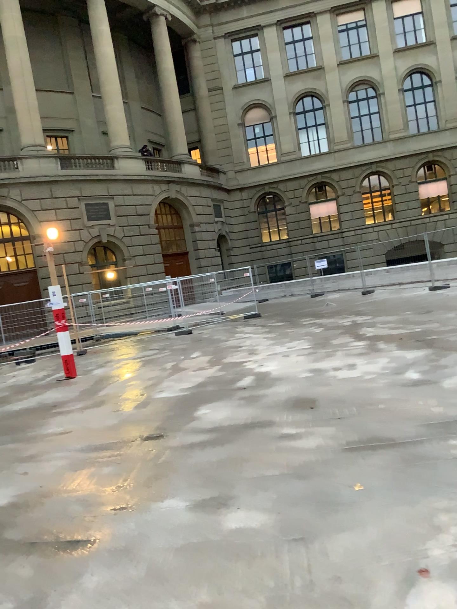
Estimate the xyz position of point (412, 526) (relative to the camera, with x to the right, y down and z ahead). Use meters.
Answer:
(0.97, 1.20, 2.65)

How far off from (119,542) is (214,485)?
2.70 feet

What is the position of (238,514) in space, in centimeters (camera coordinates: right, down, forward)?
(6, 132, 308)

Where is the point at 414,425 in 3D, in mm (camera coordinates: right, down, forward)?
(1558, 1068, 4211)

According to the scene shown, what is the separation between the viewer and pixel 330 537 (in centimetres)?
264

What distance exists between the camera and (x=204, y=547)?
9.05 ft

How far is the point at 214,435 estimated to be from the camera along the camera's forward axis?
480 cm

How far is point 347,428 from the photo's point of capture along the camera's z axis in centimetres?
441

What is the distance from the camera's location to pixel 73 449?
16.4 ft

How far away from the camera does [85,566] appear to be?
2.77m

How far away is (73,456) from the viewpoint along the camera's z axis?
4.78 metres

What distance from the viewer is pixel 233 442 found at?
449 cm

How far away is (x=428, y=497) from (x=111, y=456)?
2812 mm

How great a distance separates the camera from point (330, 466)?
3605mm
